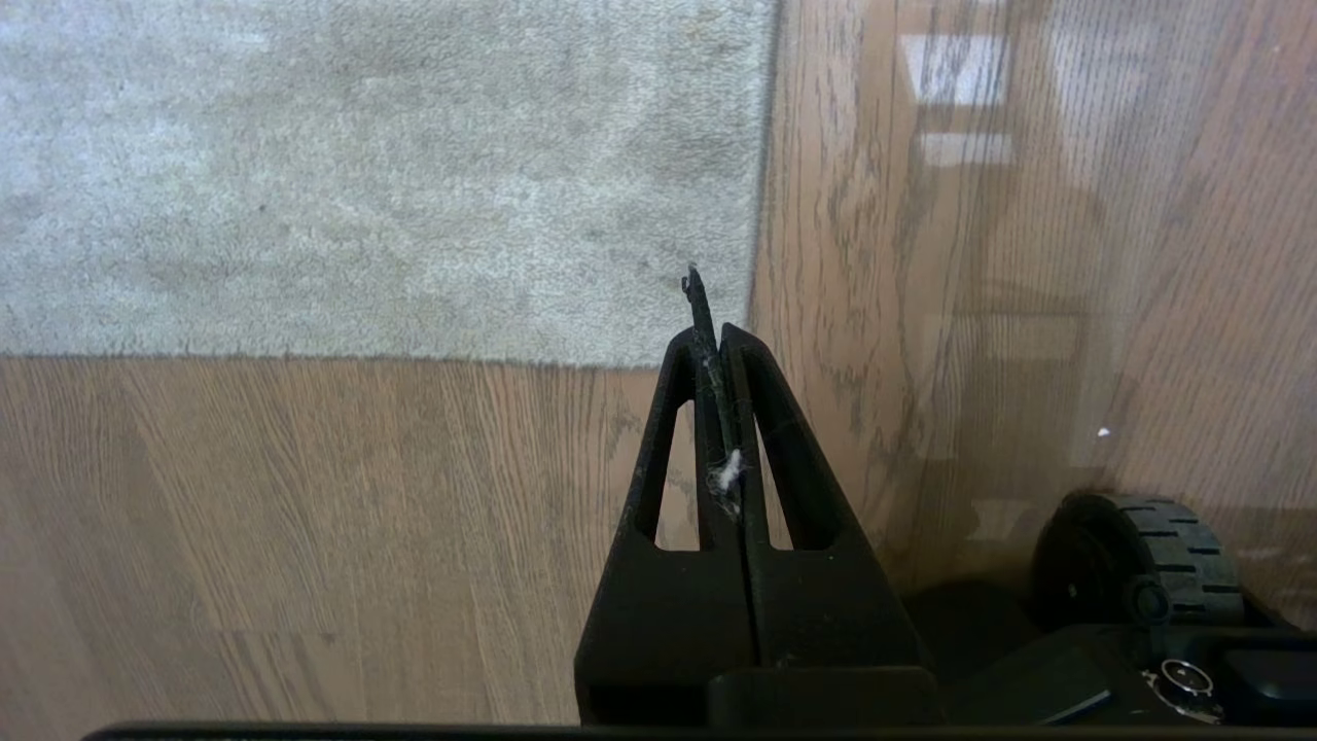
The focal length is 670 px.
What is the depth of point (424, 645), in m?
0.628
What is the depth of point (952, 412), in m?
0.515
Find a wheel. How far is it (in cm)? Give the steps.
Position in the image: (1117, 541)
Endpoints: (1033, 561), (1227, 556)
Apparent size = √((1227 − 1033)² + (561 − 556)²) = 194 px
Physical size ≈ 13.6 cm
Distance from the camera = focal length × physical size ÷ apparent size = 670 × 13.6 ÷ 194 = 47.0 cm
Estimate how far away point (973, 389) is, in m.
0.506
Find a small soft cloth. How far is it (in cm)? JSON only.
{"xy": [427, 178], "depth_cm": 44.4}
